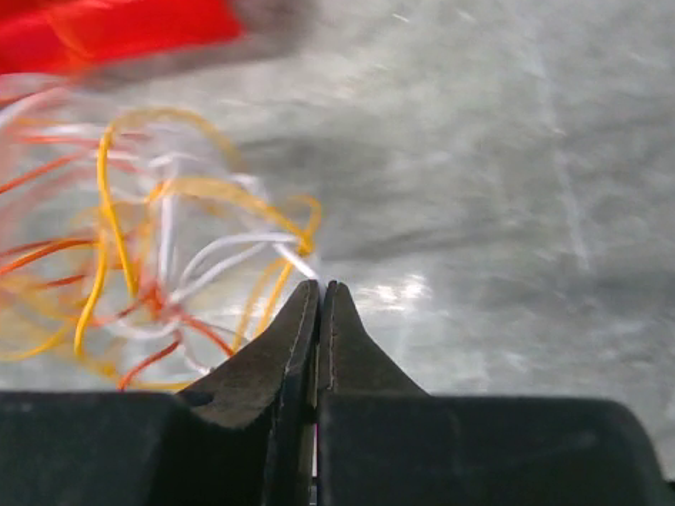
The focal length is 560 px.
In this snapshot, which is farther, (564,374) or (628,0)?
(564,374)

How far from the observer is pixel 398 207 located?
0.217 m

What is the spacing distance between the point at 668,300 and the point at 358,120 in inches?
5.04

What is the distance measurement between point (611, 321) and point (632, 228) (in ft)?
0.112

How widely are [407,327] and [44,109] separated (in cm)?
19.7

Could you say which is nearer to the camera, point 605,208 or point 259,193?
point 605,208

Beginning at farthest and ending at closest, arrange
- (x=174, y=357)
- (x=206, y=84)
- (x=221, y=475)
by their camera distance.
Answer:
1. (x=174, y=357)
2. (x=206, y=84)
3. (x=221, y=475)

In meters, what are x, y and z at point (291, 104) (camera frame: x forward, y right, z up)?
(0.224, -0.018, 0.060)

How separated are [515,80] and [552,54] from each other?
0.015 meters

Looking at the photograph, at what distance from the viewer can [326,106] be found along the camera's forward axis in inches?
8.63

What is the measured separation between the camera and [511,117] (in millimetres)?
197

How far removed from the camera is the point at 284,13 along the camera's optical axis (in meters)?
0.218

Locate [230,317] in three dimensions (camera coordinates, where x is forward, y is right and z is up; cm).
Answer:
(25.2, -4.8, -2.8)

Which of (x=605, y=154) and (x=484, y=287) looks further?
(x=484, y=287)

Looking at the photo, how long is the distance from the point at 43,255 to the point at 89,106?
8.2cm

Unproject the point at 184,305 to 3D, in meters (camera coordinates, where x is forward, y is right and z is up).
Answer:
(0.259, -0.070, -0.024)

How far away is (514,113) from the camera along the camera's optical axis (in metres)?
0.197

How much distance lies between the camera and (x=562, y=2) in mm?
185

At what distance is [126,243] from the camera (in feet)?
0.858

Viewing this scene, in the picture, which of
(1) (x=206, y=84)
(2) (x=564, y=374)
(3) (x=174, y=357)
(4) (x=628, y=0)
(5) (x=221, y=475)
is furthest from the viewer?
(3) (x=174, y=357)

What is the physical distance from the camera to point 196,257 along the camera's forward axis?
0.821 feet

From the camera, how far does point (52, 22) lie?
201mm

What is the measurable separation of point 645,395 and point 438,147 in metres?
0.116
